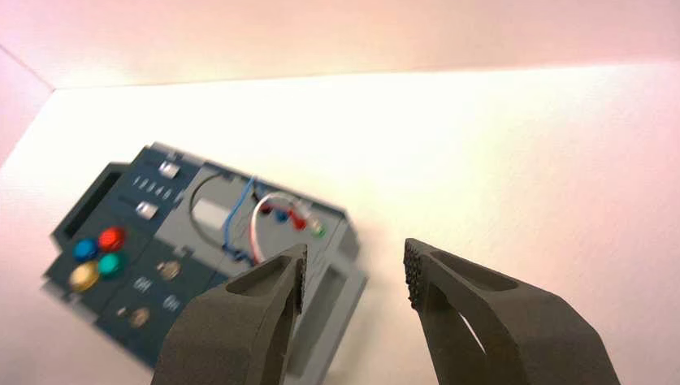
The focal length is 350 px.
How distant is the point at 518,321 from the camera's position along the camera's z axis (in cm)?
7.4

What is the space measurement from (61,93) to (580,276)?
3.098ft

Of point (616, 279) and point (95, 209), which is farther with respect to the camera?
point (95, 209)

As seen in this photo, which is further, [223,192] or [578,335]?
[223,192]

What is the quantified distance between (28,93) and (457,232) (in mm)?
858

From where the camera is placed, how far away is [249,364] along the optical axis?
0.07 m

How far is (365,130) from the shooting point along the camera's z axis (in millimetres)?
491

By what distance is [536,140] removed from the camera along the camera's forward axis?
0.43 m

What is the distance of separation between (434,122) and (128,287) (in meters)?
0.42

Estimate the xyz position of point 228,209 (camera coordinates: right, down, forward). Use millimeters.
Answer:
(-126, 19, 387)

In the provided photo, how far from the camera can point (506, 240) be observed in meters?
0.39

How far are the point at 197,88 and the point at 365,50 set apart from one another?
31.2 cm

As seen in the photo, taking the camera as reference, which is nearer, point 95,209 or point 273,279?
point 273,279

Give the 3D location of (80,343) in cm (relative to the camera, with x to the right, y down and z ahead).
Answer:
(-34.2, 20.0, 44.3)

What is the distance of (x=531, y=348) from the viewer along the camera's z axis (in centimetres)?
7.1

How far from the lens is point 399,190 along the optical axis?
44.6 centimetres

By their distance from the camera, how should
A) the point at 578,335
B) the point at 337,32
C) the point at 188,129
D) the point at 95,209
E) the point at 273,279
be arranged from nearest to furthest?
1. the point at 578,335
2. the point at 273,279
3. the point at 95,209
4. the point at 337,32
5. the point at 188,129

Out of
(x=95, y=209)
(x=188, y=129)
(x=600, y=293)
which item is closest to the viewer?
(x=600, y=293)

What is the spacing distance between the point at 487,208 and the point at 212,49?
1.559 ft

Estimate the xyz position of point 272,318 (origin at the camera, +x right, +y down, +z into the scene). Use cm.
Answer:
(-1.6, 3.0, 8.2)

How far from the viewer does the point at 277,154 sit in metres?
0.51

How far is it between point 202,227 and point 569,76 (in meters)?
0.50

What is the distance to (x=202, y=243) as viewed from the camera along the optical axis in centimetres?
37.4
